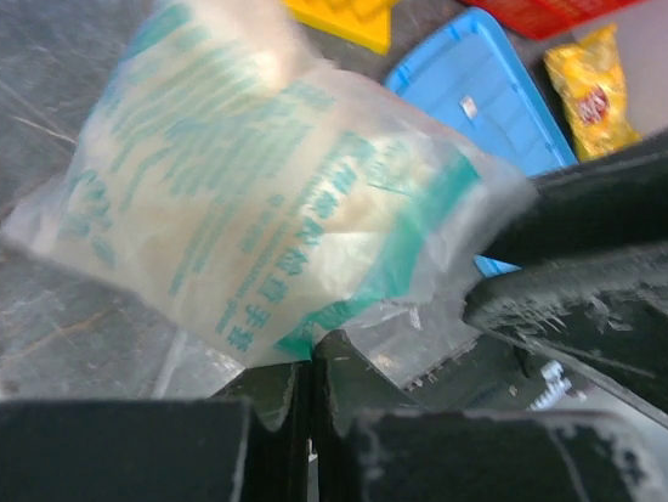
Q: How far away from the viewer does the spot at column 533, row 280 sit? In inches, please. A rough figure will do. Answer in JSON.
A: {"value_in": 4}
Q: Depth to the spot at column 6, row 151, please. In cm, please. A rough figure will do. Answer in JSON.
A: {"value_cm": 32}
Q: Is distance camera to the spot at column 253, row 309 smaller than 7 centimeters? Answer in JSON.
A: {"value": false}
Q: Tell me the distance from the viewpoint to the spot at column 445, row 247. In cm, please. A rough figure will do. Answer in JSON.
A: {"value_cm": 12}
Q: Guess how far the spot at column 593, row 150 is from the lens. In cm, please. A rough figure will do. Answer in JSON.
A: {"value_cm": 67}
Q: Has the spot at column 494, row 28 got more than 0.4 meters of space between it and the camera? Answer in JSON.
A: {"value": true}
